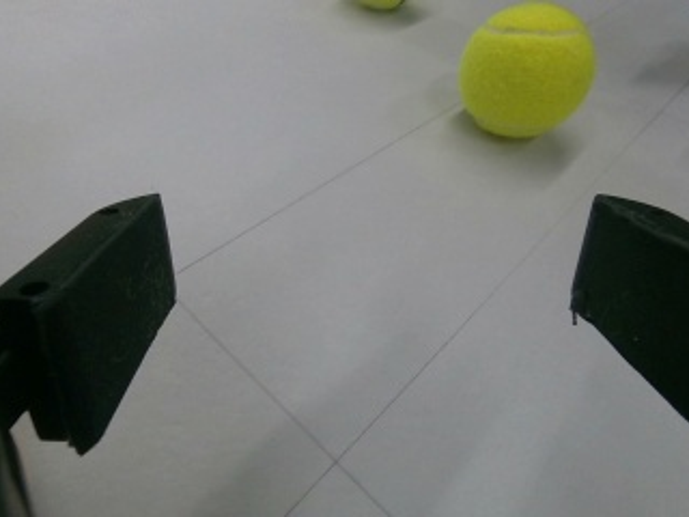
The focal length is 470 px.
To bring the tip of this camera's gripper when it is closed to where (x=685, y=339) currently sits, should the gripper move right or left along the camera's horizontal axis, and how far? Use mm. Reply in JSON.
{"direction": "right", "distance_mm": 48}

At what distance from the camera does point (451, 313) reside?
0.177 meters

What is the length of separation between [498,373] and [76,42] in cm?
31.5

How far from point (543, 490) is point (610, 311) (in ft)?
0.249

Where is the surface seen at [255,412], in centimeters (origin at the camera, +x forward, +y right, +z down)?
(14.4, -2.8, 4.7)

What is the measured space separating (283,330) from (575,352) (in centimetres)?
10.7

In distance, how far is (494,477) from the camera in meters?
0.137

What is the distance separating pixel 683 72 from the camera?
0.345 m

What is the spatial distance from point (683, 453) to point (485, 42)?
7.58 inches

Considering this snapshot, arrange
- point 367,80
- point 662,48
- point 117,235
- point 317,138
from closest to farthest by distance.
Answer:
1. point 117,235
2. point 317,138
3. point 367,80
4. point 662,48

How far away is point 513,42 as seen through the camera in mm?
220

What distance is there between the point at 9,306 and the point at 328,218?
15.1cm

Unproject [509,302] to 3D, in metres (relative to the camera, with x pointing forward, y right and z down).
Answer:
(0.183, 0.065, 0.017)

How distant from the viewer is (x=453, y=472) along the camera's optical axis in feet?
0.449

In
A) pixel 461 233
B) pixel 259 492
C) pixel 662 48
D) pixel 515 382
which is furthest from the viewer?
pixel 662 48

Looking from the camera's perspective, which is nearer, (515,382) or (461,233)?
(515,382)

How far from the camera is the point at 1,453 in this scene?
0.046m

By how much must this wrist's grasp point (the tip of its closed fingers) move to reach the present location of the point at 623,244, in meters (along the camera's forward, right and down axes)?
(-0.025, 0.045, 0.002)

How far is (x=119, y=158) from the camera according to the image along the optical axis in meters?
0.221

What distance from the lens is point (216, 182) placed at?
8.48 inches

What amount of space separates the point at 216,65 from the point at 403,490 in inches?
10.31

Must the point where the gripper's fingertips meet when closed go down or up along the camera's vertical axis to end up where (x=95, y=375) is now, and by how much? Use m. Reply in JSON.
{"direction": "down", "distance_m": 0.022}

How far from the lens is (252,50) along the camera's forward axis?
0.307m

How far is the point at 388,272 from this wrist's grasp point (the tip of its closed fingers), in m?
0.082

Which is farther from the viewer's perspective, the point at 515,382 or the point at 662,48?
the point at 662,48

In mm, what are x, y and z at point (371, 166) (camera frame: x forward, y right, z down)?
(234, 13, -46)

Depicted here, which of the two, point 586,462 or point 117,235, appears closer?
point 117,235
